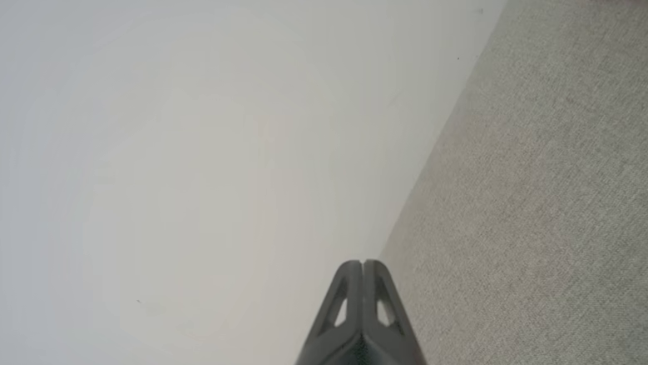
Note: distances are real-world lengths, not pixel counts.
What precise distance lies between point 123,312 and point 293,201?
384 millimetres

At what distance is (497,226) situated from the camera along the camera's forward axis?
9.74 inches

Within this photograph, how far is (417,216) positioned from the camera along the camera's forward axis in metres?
0.38

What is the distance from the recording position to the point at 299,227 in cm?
70.4

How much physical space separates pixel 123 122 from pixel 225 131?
0.471ft

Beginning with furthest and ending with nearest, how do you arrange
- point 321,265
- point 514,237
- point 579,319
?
1. point 321,265
2. point 514,237
3. point 579,319

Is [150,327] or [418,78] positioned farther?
[150,327]

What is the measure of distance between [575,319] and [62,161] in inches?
27.28

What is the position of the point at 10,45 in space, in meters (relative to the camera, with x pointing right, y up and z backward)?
(-0.409, 0.179, -0.564)

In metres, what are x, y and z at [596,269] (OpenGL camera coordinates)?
(0.120, -0.038, -0.170)

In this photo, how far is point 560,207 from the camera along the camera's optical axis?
0.662 ft

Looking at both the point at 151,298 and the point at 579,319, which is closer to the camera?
the point at 579,319

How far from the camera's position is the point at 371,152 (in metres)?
0.65

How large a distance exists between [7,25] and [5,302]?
0.49 metres

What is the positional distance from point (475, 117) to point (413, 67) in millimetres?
295

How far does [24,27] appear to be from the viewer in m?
0.56

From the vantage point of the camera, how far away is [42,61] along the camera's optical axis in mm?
575

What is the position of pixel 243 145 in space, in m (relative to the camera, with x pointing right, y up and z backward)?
(-0.121, 0.056, -0.637)

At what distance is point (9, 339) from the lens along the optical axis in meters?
0.79

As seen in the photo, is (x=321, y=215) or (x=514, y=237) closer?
(x=514, y=237)

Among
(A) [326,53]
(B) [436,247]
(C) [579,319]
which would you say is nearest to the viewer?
(C) [579,319]

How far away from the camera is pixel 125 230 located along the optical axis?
693 millimetres

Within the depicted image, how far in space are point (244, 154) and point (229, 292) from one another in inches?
10.57
